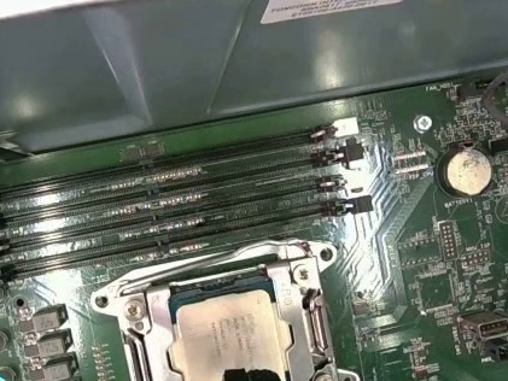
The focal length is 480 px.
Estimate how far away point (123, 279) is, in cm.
19.3
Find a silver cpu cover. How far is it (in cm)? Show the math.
Location: (270, 323)
Edge pixels: (127, 356), (326, 320)
Span in the image = sqrt((326 - 127)^2 + (356 - 320)^2) = 202 px
Real span: about 8.2 cm
Depth = focal length * real span / span in the image = 480 * 8.2 / 202 = 19.5 cm
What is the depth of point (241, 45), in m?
0.11
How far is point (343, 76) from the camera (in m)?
0.16
